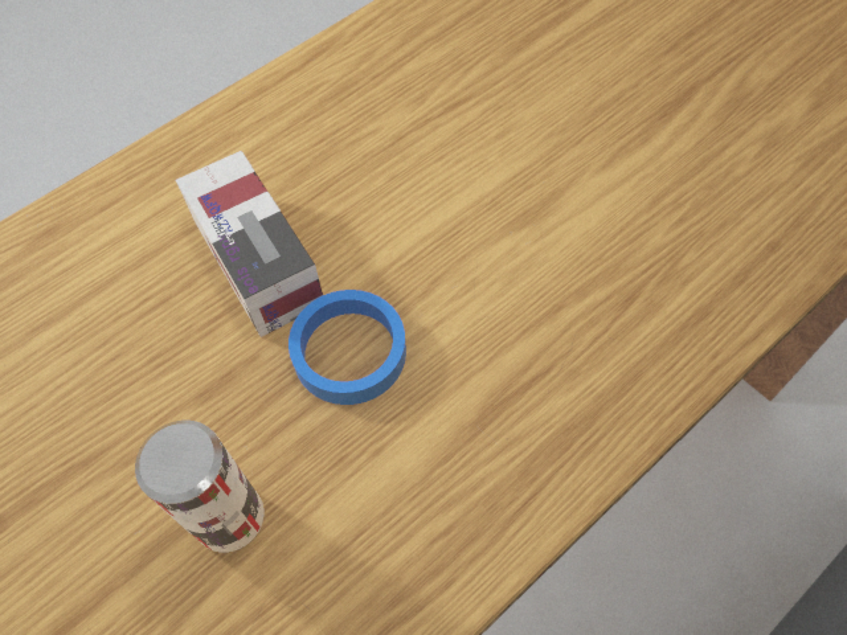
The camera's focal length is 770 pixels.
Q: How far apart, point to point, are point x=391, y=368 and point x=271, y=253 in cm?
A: 13
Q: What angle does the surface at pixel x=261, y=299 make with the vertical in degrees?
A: 1
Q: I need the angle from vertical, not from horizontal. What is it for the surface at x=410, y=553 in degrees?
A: 90
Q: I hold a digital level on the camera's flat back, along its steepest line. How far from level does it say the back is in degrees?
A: 30
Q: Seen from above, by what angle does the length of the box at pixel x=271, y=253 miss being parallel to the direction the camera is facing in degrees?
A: 29
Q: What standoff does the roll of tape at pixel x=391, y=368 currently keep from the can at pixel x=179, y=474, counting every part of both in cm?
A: 9
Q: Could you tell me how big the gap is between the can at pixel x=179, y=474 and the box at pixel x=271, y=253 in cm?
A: 13
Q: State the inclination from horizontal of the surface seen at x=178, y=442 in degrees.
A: 0
